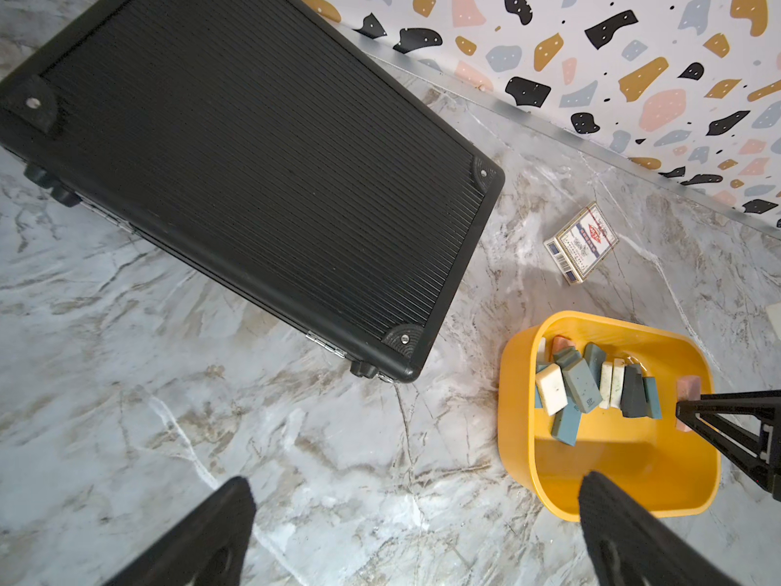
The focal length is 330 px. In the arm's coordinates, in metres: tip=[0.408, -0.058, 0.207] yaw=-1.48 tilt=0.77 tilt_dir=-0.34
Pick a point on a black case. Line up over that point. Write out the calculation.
Black case: at (215, 118)
Going straight down, the gripper lands at: (329, 422)
Gap right in the picture ≈ -0.093 m
Gap up in the picture ≈ 0.191 m
Picture right, in the arm's axes = (cos(yaw), sin(yaw)) = (cos(-1.48), sin(-1.48)) = (0.091, -0.996)
Picture up, in the arm's axes = (-sin(yaw), cos(yaw)) = (0.996, 0.091)
Move = gap right · picture right + gap up · picture up = -0.093 · (0.091, -0.996) + 0.191 · (0.996, 0.091) = (0.182, 0.110) m
New position = tip + move = (0.408, -0.058) + (0.182, 0.110) = (0.590, 0.052) m
Distance to move = √(0.182² + 0.110²) = 0.213 m
Lined up to begin with (within 0.02 m)? 0.213 ≥ 0.02, so no
